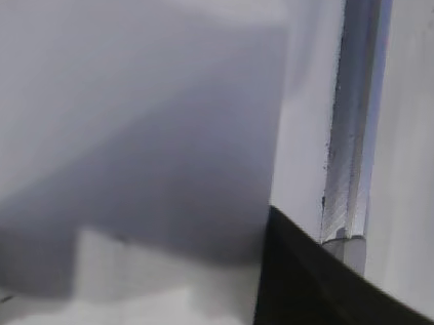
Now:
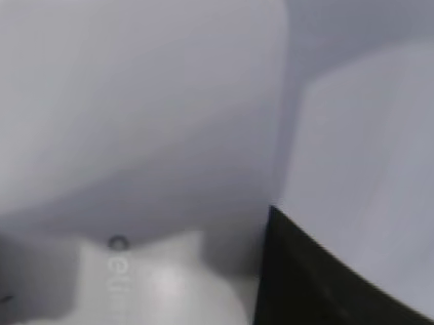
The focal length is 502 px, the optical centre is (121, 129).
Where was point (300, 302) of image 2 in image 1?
on the gripper
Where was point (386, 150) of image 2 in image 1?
out of view
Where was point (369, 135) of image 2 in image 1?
out of view
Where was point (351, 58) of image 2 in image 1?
out of view
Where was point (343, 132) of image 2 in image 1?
out of view
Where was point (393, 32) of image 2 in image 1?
out of view
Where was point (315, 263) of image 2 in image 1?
on the gripper
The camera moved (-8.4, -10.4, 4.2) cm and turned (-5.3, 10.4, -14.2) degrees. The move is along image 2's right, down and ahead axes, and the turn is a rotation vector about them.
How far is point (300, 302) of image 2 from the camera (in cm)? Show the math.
Same point in image 1: it moves with the camera, so can't triangulate
Depth by eye ≈ 8.7 cm
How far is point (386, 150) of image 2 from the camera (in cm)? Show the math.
Same point in image 1: out of view, so can't triangulate
Depth by eye ≈ 18.1 cm
